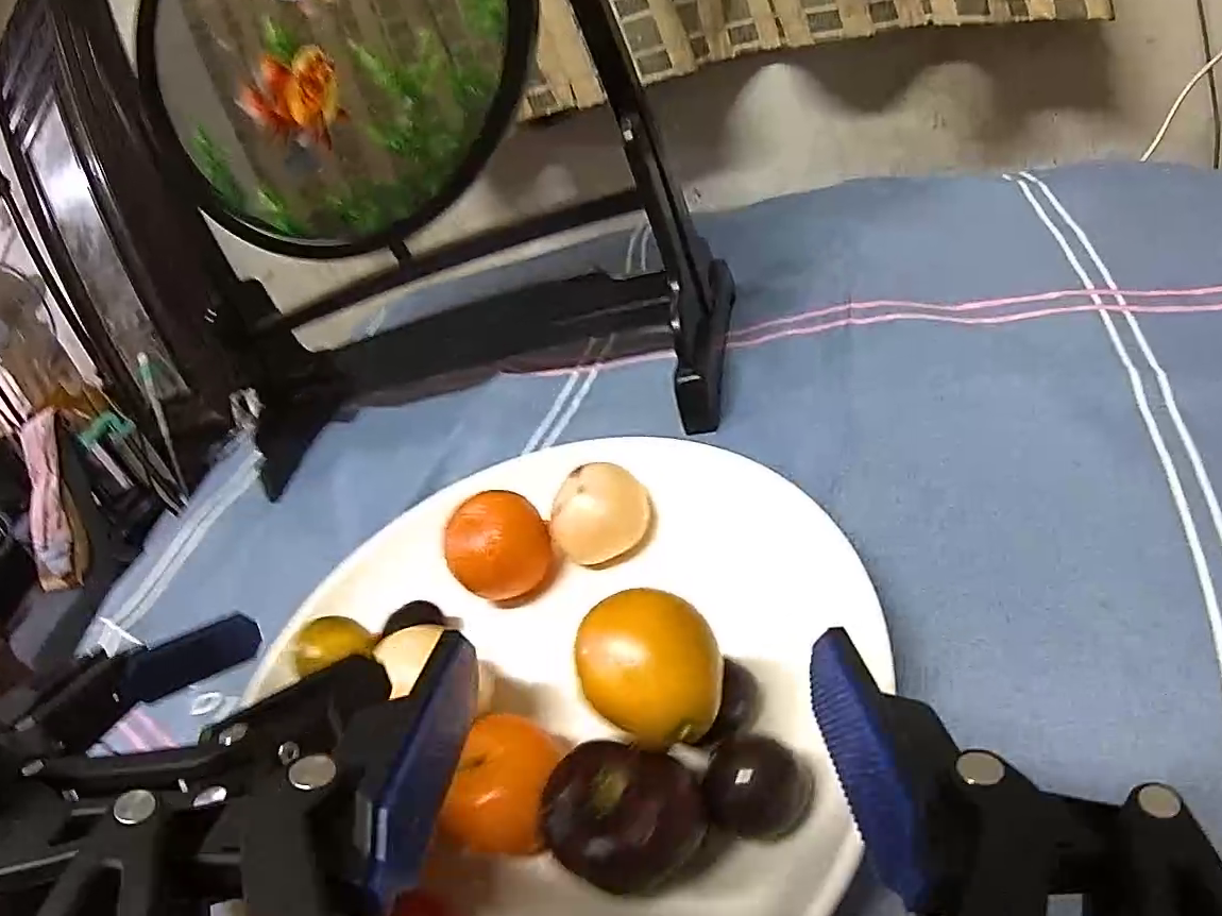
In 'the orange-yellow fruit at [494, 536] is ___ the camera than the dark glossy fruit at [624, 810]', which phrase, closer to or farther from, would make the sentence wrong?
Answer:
Closer to.
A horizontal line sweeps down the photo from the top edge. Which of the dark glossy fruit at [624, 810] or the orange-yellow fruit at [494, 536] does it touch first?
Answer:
The orange-yellow fruit.
